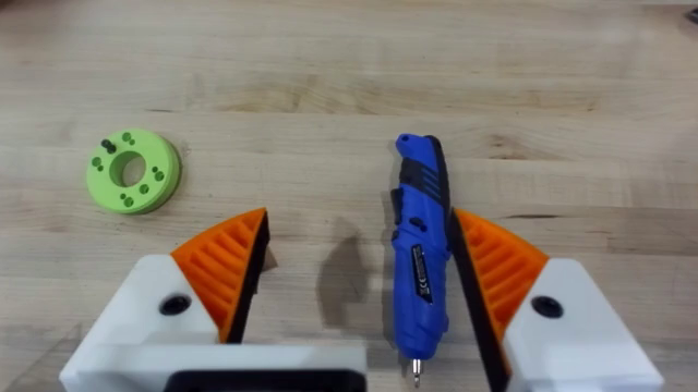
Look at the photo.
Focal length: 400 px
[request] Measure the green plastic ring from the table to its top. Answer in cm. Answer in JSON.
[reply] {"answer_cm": 2.3}
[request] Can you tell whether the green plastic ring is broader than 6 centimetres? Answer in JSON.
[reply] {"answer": true}
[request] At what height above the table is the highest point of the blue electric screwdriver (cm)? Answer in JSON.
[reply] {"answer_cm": 4.3}
